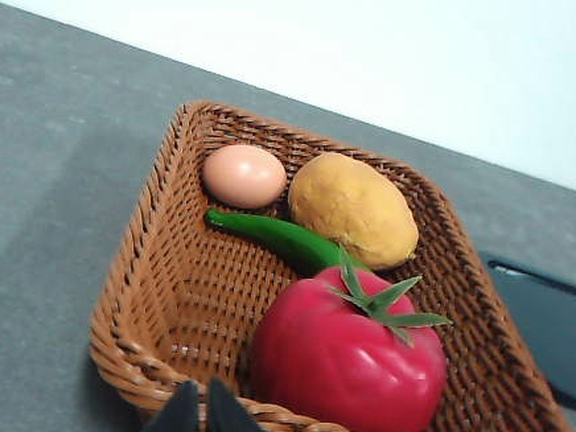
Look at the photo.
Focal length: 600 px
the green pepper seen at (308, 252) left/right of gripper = Right
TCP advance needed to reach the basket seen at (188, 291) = 19.6 centimeters
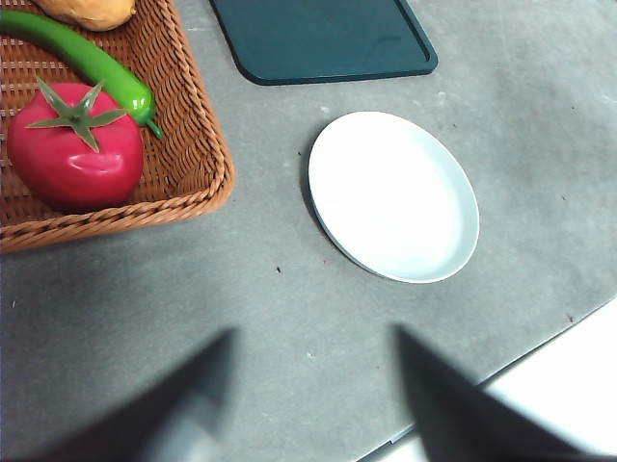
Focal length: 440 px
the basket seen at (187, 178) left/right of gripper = Left
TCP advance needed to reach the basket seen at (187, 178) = 21.8 centimeters
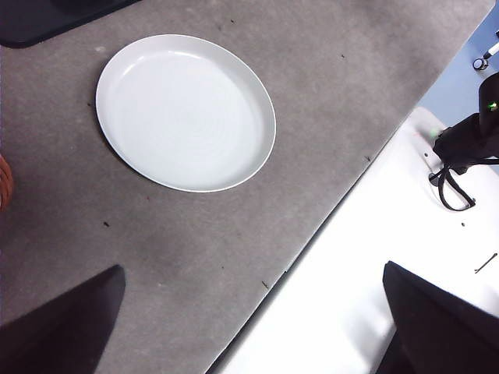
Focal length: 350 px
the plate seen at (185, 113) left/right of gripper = Left
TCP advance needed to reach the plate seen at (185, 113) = 28.0 centimeters
